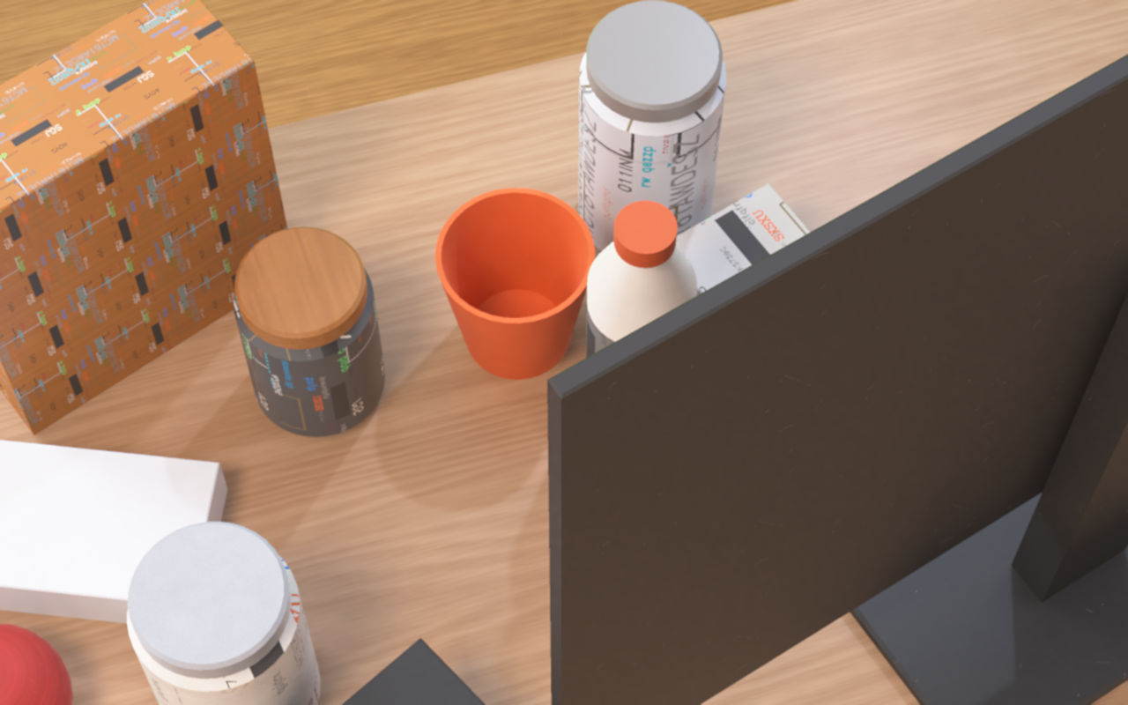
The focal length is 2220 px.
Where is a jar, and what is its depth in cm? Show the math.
Location: (309, 331)
Edges: (243, 348), (376, 315)
Span in the image = √((376 − 243)² + (348 − 315)²) = 137 px
True span ≈ 6.9 cm
Distance = focal length × true span ÷ span in the image = 2220 × 6.9 ÷ 137 = 111.8 cm
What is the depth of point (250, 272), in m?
1.110
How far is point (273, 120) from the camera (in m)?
2.115
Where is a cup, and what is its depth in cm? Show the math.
Location: (515, 278)
Edges: (451, 308), (594, 251)
Span in the image = √((594 − 451)² + (308 − 251)²) = 154 px
True span ≈ 8.1 cm
Distance = focal length × true span ÷ span in the image = 2220 × 8.1 ÷ 154 = 116.8 cm
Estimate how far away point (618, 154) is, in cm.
114.6
